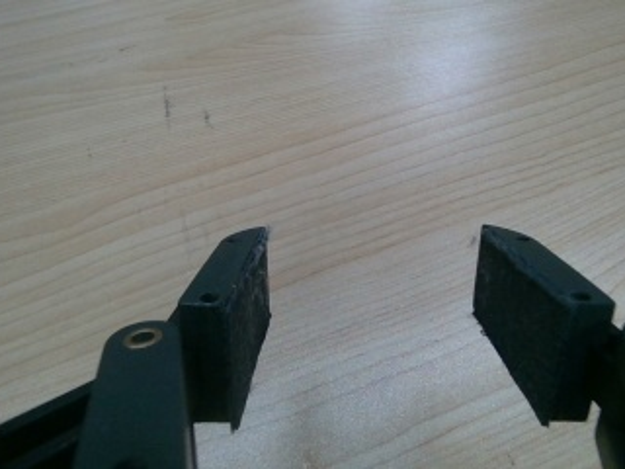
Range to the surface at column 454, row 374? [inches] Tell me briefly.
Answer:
That's 5.8 inches.
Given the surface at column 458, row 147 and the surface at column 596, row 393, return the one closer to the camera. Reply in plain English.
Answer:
The surface at column 596, row 393, by the look of it.
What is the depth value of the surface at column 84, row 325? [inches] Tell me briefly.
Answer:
Depth: 6.7 inches.
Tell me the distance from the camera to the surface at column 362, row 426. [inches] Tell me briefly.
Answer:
The surface at column 362, row 426 sits about 5.5 inches away.
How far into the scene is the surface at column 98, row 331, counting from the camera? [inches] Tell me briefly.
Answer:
That's 6.6 inches.
